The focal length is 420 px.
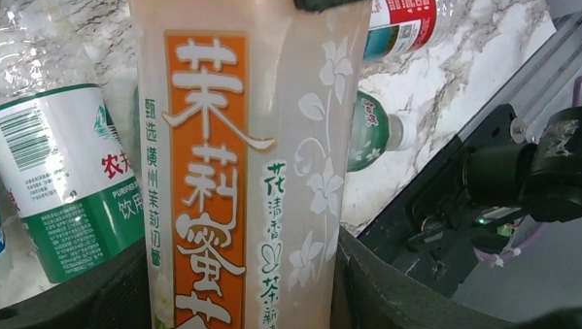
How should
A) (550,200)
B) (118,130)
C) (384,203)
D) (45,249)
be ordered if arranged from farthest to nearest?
(384,203) > (550,200) > (118,130) > (45,249)

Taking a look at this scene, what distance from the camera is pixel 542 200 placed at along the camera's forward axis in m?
0.350

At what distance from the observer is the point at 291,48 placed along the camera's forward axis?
0.281 feet

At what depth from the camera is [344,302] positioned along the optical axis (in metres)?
0.103

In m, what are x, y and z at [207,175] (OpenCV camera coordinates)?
(-0.018, 0.002, 0.091)

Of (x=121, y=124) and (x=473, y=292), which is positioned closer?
(x=121, y=124)

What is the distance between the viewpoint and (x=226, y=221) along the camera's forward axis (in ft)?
0.302

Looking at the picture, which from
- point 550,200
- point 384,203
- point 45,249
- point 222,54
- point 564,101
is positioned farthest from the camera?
point 564,101

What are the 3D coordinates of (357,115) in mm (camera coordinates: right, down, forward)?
(45, -33, 295)

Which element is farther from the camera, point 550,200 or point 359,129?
point 550,200

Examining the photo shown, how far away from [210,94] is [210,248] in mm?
34

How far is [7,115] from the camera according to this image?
18.8 cm

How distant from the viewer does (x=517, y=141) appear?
1.634 ft

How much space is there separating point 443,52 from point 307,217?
40.0 centimetres

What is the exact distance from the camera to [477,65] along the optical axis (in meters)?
0.476

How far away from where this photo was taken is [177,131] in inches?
3.53

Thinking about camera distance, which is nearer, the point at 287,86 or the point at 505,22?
the point at 287,86

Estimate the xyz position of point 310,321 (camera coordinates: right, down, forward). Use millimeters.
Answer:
(5, 41, 107)

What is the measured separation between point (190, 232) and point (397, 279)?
0.157ft

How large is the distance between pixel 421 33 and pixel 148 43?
0.301 metres

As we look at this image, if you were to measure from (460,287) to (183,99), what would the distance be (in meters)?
0.432

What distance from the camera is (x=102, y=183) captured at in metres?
0.206

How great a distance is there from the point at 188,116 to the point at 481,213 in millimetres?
416
